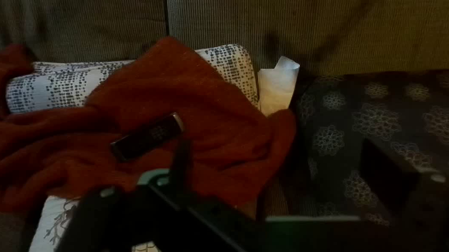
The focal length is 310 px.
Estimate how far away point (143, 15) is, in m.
0.78
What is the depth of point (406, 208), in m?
0.09
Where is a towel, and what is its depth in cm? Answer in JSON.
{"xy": [32, 155], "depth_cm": 64.6}
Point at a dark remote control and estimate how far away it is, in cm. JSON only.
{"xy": [136, 143], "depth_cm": 65.9}
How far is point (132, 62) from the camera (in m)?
0.67
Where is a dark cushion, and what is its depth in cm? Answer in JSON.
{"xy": [415, 111], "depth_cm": 69.9}
